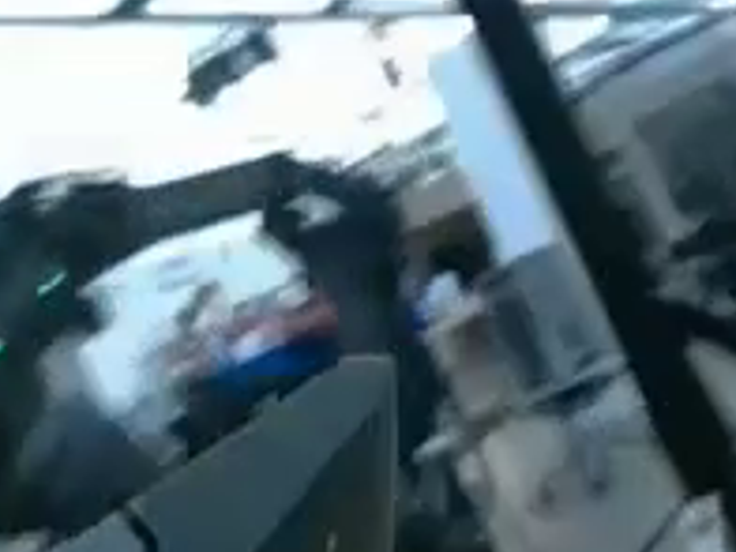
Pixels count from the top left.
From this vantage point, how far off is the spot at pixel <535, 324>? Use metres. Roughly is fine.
I'd say 4.7 m.
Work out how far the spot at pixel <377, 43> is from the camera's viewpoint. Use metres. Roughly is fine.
4.8 m, roughly.
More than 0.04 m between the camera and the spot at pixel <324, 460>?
yep
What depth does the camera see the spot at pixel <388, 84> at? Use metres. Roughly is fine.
About 4.8 m from the camera.
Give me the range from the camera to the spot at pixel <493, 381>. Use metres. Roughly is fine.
Somewhere near 4.8 m.
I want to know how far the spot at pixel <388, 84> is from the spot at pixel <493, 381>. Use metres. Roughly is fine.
Straight line: 1.2 m.
